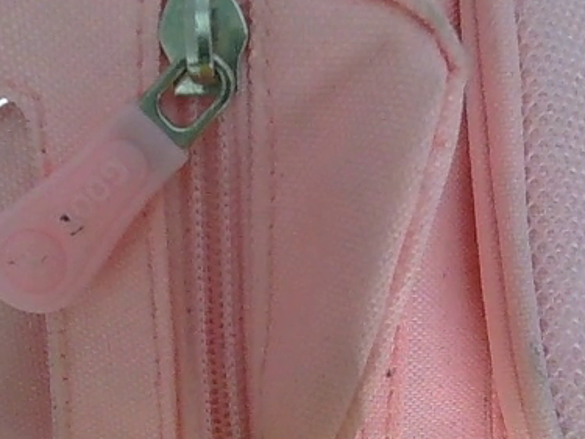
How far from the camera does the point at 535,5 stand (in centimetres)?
9.4

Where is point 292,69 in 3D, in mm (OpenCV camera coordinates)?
(0, -21, 88)

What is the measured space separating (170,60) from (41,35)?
18mm

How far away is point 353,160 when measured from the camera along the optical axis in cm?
8.5

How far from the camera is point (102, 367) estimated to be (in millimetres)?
91

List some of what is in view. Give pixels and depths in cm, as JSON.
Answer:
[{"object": "metal slider", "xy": [203, 36], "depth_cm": 8.7}]

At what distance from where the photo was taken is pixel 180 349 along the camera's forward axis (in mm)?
92

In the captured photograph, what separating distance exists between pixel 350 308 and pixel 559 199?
37 millimetres

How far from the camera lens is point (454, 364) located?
10.2 cm

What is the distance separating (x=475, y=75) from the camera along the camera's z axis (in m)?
0.09

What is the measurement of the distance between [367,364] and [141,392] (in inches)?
1.39

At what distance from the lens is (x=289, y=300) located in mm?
88

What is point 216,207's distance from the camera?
9.0 cm

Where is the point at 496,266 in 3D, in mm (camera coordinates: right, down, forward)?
(31, 7, 94)
